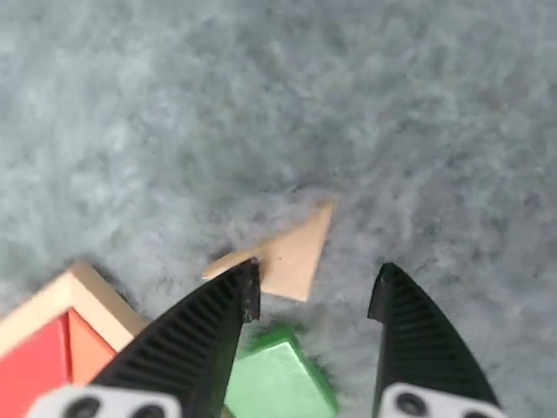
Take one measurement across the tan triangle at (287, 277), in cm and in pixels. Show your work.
Physical span ≈ 2.3 cm
Edge pixels: (268, 240), (299, 300)
Apparent span = √((299 − 268)² + (300 − 240)²) = 68 px
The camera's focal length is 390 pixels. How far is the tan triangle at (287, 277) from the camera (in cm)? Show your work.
Depth = focal length × physical span ÷ apparent span = 390 × 2.3 ÷ 68 = 13.2 cm
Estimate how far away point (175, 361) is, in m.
0.084
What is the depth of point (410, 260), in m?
0.121
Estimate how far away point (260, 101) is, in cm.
10.7
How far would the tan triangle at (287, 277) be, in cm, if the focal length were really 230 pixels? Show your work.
Depth = focal length × physical span ÷ apparent span = 230 × 2.3 ÷ 68 = 7.8 cm
